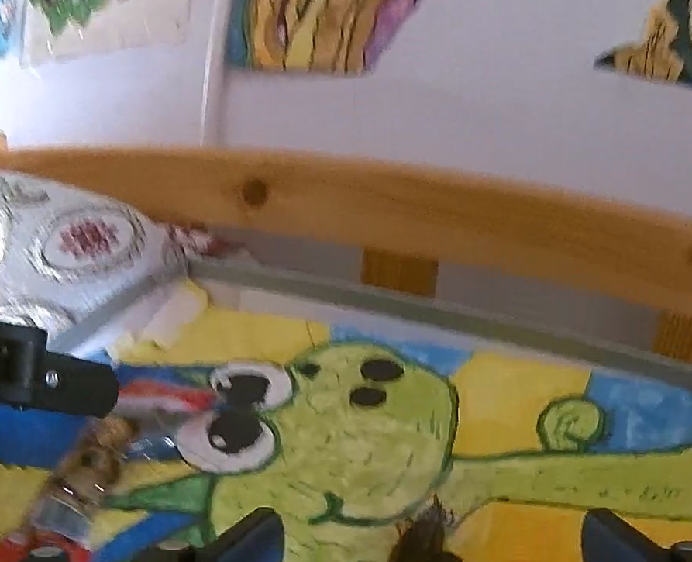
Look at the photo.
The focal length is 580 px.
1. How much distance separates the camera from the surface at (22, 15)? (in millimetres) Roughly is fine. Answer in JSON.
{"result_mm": 560}
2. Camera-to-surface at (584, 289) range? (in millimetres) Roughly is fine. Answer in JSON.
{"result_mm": 317}
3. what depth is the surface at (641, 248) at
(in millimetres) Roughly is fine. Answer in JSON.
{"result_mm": 297}
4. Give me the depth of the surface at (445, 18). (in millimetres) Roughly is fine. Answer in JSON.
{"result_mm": 383}
